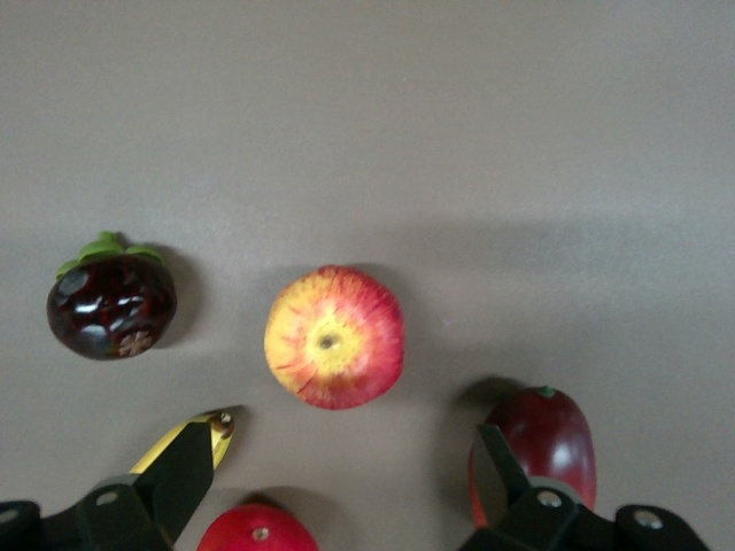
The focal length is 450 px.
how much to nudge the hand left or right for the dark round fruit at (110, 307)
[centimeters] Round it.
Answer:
Estimate: 12 cm to the left.
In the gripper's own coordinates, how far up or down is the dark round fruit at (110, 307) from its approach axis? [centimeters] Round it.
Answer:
For the arm to point straight at the dark round fruit at (110, 307), its up/down shift in the end effector's frame is 4 cm up.
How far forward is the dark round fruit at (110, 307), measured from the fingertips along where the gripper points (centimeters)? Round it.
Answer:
Estimated 6 cm.
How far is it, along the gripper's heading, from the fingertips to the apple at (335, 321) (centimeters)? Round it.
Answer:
About 5 cm.
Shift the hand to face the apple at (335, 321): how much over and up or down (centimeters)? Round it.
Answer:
You'd go 1 cm to the left and 4 cm up.
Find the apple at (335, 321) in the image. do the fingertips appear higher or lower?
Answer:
The fingertips are lower in the image.
